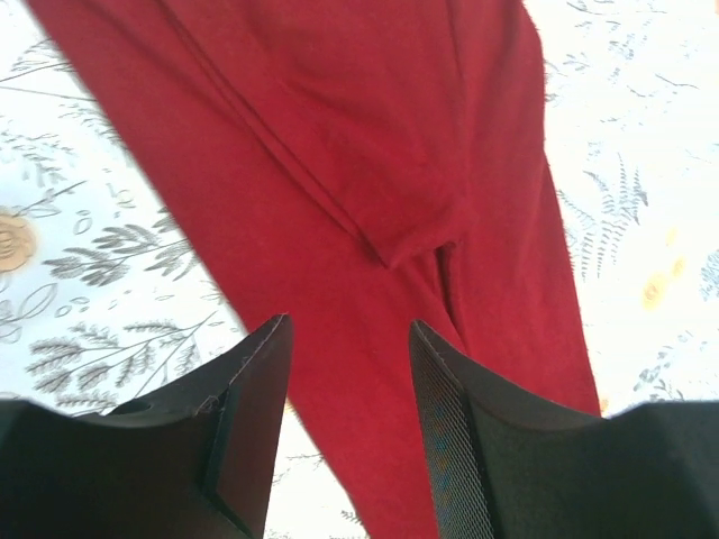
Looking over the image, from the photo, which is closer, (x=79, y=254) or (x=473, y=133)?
(x=79, y=254)

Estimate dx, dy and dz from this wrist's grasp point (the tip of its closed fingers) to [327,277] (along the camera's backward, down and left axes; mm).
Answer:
(-111, -15, 12)

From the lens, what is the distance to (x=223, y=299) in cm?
24.1

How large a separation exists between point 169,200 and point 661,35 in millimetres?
404

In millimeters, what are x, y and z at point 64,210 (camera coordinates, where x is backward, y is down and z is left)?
(-201, -29, 132)

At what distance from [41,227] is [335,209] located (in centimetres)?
14.4

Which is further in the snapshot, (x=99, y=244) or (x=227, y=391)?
(x=99, y=244)

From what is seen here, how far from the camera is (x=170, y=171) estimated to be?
0.22m

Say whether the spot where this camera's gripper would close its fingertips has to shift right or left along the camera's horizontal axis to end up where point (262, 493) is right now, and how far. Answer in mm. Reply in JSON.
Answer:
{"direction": "left", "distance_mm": 20}

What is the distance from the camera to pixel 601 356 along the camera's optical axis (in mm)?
403

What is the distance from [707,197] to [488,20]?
1.039 feet

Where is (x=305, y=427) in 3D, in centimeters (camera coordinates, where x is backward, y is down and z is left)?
(-27.7, 9.7, 2.9)

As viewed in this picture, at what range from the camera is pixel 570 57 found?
318 mm

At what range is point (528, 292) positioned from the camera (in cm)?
33.3

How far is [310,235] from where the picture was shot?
0.25 meters

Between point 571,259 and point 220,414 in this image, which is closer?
point 220,414

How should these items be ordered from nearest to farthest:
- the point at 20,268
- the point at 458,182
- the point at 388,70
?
the point at 20,268 < the point at 388,70 < the point at 458,182

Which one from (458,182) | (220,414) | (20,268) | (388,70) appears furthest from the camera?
(458,182)

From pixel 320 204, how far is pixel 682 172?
0.36 meters

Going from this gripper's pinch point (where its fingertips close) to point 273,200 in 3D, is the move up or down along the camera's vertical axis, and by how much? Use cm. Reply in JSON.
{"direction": "up", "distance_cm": 5.8}

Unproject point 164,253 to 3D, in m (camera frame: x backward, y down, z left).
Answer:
(-0.223, -0.010, 0.094)

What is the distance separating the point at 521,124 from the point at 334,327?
7.59 inches

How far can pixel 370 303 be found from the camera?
0.28 metres

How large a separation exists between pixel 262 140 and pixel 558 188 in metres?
0.23

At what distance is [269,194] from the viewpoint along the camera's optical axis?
23.8 cm

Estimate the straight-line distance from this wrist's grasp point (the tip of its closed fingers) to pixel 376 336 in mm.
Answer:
138

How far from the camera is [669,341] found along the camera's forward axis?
1.478 ft
